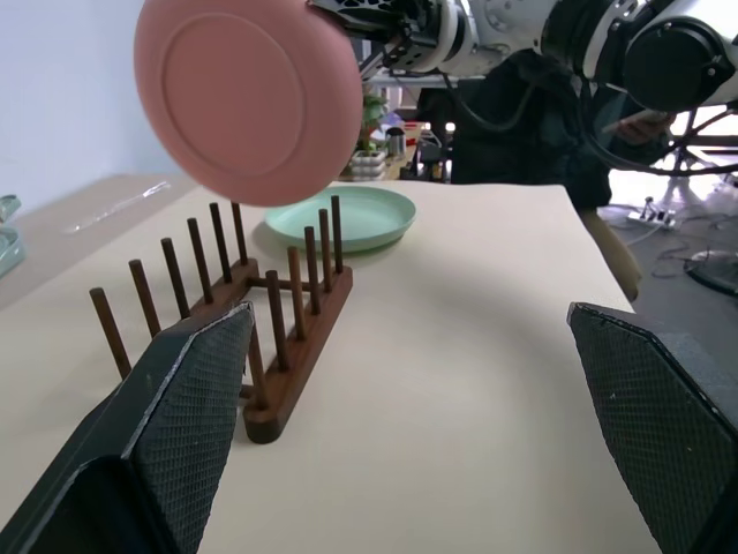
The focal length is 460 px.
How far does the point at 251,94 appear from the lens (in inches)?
12.88

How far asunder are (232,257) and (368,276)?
15.8 centimetres

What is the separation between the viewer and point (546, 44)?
1.140 ft

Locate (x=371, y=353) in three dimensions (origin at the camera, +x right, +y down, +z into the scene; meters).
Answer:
(0.003, 0.057, 0.359)

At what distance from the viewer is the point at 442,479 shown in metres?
0.256

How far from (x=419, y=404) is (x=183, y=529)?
25.4cm

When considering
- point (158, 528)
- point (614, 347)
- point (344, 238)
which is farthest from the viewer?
point (344, 238)

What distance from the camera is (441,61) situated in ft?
1.220

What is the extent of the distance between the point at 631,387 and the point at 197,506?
0.247 ft

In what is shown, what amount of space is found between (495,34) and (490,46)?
0.013 m

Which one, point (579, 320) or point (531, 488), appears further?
point (531, 488)

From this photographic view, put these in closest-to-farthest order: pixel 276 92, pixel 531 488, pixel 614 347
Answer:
pixel 614 347
pixel 531 488
pixel 276 92

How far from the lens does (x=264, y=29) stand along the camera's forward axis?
0.298 metres

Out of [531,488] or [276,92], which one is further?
[276,92]

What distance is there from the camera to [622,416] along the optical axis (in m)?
0.081

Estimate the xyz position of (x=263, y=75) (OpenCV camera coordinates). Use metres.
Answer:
(-0.073, -0.145, 0.317)

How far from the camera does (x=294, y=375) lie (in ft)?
1.033

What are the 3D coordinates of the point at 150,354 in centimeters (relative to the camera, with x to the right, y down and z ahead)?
(-3.5, 1.2, 7.2)

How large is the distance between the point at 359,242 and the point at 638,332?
16.85 inches

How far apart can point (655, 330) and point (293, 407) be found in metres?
0.264

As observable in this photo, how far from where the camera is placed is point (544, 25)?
0.339 metres

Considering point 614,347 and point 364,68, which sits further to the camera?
point 364,68

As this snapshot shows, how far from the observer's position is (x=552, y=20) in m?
0.333
